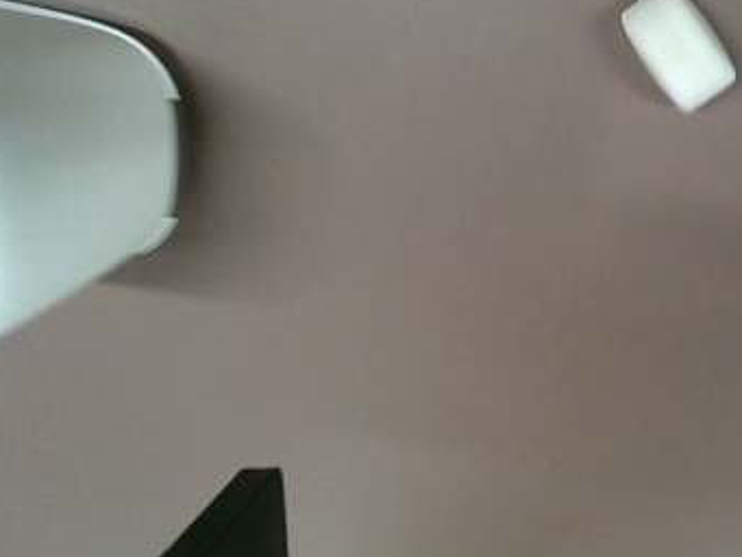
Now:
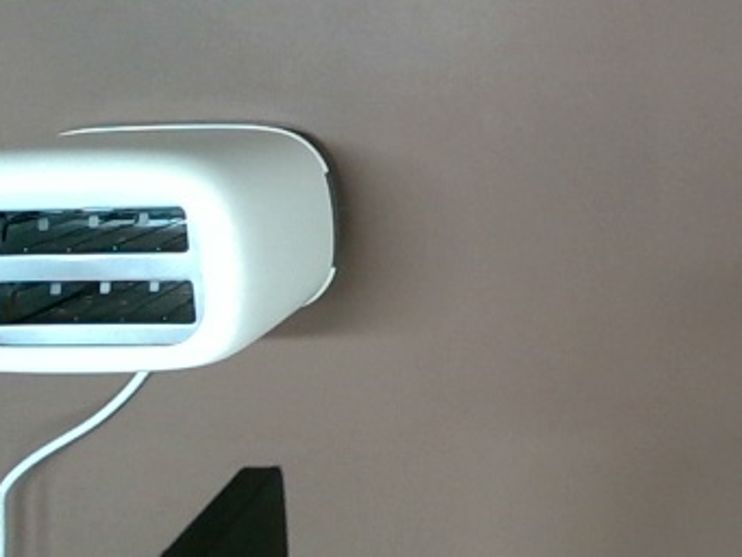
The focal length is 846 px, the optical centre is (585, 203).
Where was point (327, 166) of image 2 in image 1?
[177, 90]
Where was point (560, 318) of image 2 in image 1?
[447, 325]
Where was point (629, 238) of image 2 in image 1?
[548, 249]
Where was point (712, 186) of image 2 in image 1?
[662, 207]
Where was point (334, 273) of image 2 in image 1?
[172, 223]
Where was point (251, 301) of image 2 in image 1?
[7, 280]
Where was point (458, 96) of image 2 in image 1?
[361, 32]
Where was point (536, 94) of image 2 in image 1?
[462, 50]
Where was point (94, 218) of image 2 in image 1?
out of view
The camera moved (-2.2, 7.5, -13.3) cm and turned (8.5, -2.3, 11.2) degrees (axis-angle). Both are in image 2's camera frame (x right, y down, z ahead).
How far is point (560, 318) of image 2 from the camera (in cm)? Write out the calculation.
In image 1: (447, 325)
Lens distortion: small
With the camera's turn undone = (447, 325) rotated by (-8.5, 2.3, -11.2) degrees = (517, 477)
Parallax in y = 477 - 318 = 159 px
Pixels from centre = 477 - 203 = 274 px
Depth = (focal length * move down - pixels from centre * move ahead) / parallax = (846 * 7.5 - 274 * (-13.3)) / 159 = (6345 - (-3644.2)) / 159 = 9989.2 / 159 = 62.8 cm
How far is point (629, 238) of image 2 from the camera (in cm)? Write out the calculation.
In image 1: (548, 249)
Lens distortion: small
With the camera's turn undone = (548, 249) rotated by (-8.5, 2.3, -11.2) degrees = (604, 379)
Parallax in y = 379 - 238 = 141 px
Pixels from centre = 379 - 203 = 176 px
Depth = (focal length * move down - pixels from centre * move ahead) / parallax = (846 * 7.5 - 176 * (-13.3)) / 141 = (6345 - (-2340.8)) / 141 = 8685.8 / 141 = 61.6 cm
